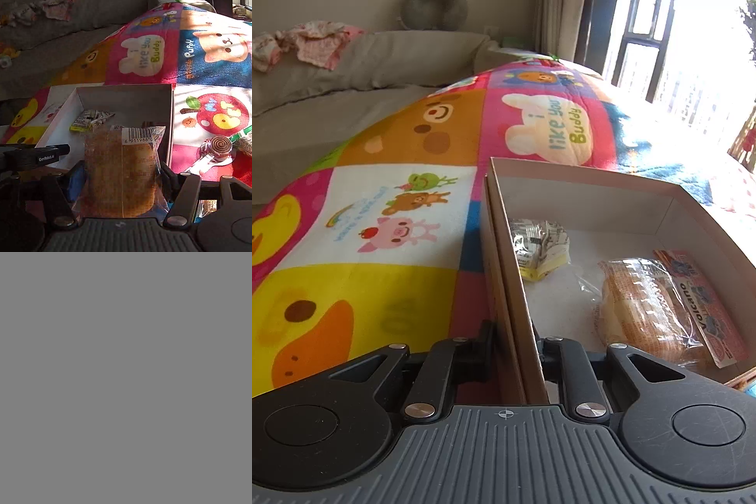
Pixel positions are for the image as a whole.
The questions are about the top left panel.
> What's the z-distance of the spot at (94, 42) from the camera? Report lengths in inches.
42.2 inches
> Which sits in front relative to the camera, the spot at (62, 30) or the wrapped bread packet at (122, 172)?
the wrapped bread packet at (122, 172)
> From this vantage point, how far off is the spot at (250, 135)? Report lengths in inches.
11.0 inches
> Need to know the nearer one: the spot at (70, 6) or the spot at (118, 110).
the spot at (118, 110)
> Verify: the spot at (128, 108) has smaller depth from the camera than the spot at (2, 41). (Y/N)
Y
> Any idea how far the spot at (128, 108) is from the wrapped bread packet at (122, 172)? Report lengths in inches.
10.6 inches
> So how far is the spot at (118, 110) from the spot at (62, 30)? Report lengths in inches.
52.1 inches
> Length of the straight line joining the spot at (2, 41) and the spot at (70, 6)? Report lengths in inches.
29.8 inches
